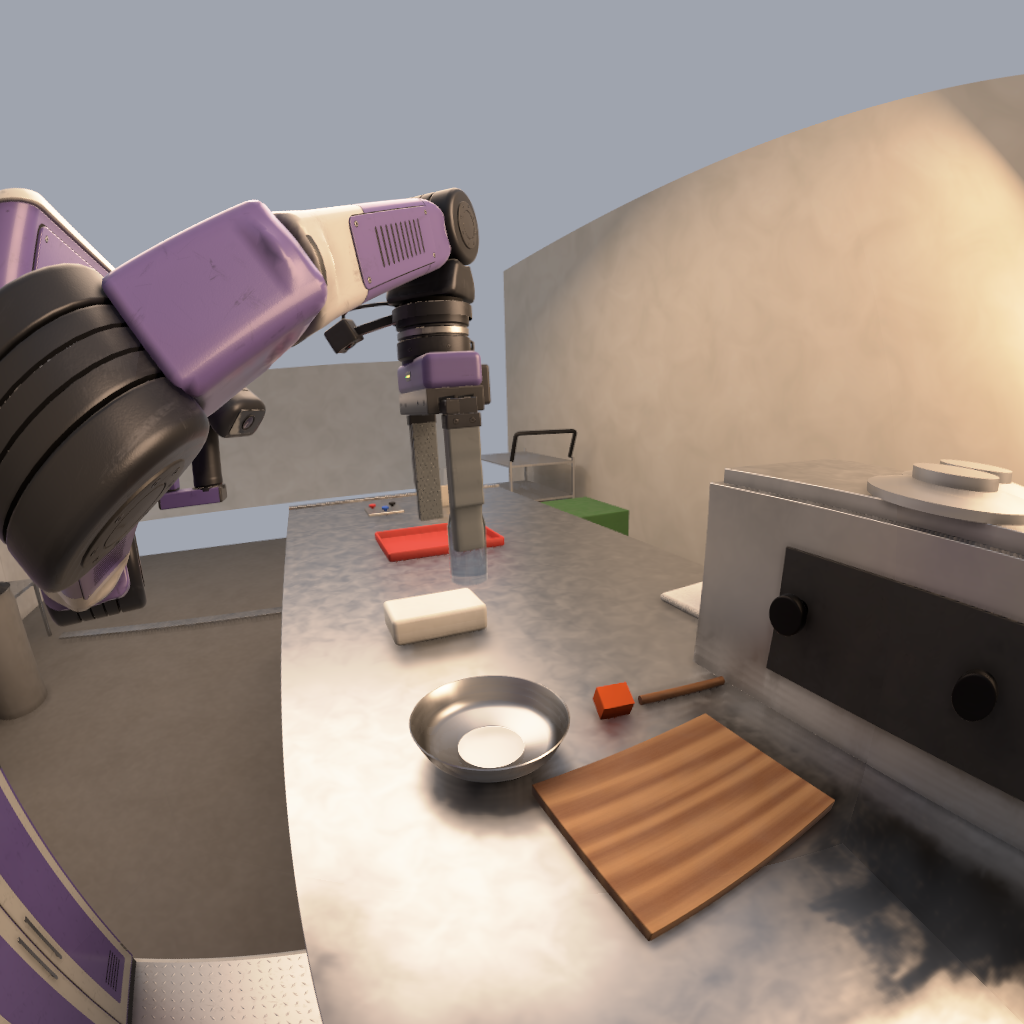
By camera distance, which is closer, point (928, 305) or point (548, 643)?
point (548, 643)

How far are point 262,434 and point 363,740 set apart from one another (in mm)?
7533

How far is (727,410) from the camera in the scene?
2706 mm

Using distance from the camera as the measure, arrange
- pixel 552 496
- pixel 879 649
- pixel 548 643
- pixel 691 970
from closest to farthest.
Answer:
pixel 691 970
pixel 879 649
pixel 548 643
pixel 552 496

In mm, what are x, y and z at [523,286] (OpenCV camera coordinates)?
(123, -2409, 4861)

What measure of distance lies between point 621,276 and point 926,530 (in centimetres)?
341.8

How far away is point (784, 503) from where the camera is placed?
75.0 cm

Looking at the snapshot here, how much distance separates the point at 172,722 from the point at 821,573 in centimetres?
274.5

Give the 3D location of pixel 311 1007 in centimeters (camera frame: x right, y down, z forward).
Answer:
(-46.1, 113.9, 64.0)

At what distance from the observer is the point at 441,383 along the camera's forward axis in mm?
360

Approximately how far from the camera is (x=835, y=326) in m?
1.930

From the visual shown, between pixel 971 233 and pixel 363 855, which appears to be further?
pixel 971 233

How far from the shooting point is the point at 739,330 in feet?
8.228

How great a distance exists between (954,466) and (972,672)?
15.21 inches

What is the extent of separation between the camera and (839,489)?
0.666 meters

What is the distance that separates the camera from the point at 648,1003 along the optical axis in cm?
30.4

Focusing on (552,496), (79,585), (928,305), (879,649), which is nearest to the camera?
(79,585)

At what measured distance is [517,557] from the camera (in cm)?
177.0

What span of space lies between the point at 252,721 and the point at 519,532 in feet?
5.341

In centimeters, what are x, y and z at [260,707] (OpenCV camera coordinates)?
(-130.1, 101.1, 216.8)

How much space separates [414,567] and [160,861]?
4.967 feet

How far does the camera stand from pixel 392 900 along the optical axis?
45.3 cm

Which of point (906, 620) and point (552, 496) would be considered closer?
point (906, 620)
